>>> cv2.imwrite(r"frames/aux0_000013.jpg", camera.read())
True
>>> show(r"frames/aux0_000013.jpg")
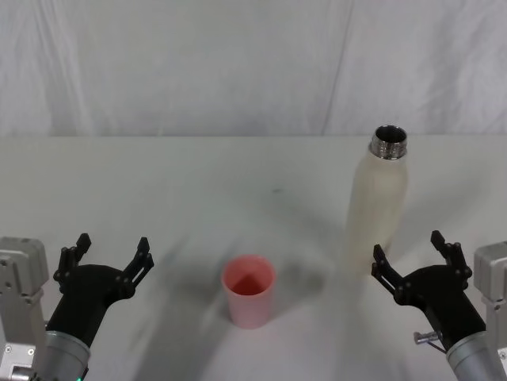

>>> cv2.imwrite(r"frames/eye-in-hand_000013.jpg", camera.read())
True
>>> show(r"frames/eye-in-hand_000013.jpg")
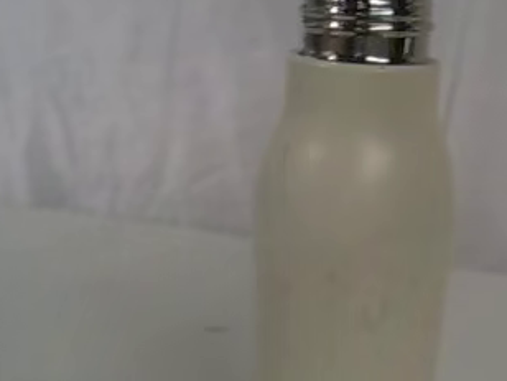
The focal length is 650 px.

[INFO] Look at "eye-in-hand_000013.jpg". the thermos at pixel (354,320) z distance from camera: 7.3 in
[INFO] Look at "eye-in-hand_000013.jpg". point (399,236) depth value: 7.2 in
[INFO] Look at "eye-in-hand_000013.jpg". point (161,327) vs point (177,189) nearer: point (161,327)
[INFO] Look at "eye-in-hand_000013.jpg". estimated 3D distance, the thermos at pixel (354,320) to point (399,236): 1.1 in
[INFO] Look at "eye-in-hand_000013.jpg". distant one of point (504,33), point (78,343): point (504,33)
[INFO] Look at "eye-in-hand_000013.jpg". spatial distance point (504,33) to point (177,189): 13.9 in
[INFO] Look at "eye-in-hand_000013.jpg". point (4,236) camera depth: 24.3 in
